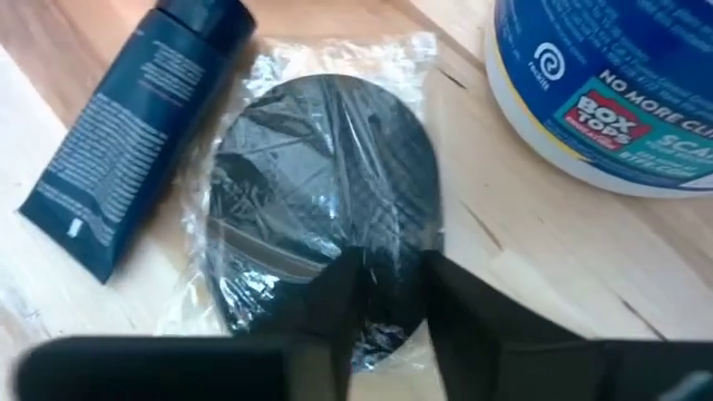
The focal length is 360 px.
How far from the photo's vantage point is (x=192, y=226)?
0.101 metres

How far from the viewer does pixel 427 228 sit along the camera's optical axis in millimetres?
94

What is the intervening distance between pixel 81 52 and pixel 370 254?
11.4 centimetres

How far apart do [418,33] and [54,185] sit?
11.5 cm

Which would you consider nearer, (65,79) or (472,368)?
(472,368)

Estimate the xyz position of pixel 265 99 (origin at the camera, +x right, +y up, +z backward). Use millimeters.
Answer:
(-25, 29, -101)

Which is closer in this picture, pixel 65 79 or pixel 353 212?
pixel 353 212

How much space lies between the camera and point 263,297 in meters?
0.093

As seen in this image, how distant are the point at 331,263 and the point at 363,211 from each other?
16 millimetres

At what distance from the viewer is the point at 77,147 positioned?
3.93 inches

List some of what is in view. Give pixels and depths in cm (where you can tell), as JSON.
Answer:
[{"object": "white tub", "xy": [607, 84]}, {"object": "round dark pot", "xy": [323, 201], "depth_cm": 9.5}, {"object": "navy tube", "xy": [139, 129], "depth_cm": 9.9}]

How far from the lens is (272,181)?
3.83 inches

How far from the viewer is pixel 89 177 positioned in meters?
0.100

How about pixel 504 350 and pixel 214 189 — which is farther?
pixel 214 189

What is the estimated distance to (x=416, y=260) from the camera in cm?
9.3

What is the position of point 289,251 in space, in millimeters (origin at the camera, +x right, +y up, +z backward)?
(-18, -13, -94)

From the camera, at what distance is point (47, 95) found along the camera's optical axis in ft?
0.376

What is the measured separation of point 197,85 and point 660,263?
0.450 ft
